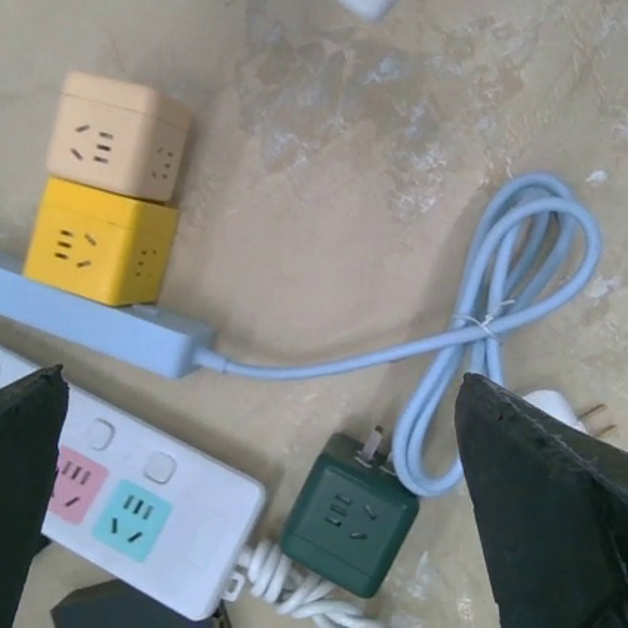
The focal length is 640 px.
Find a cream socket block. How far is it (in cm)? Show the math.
Location: (122, 125)
Endpoints: (56, 121), (183, 153)
Apparent span = sqrt((183 - 56)**2 + (153 - 121)**2) = 131 px
True span ~ 6.9 cm
Depth = focal length * true span / apparent span = 640 * 6.9 / 131 = 33.7 cm
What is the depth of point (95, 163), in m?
0.331
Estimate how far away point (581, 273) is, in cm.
29.3
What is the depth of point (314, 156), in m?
0.376
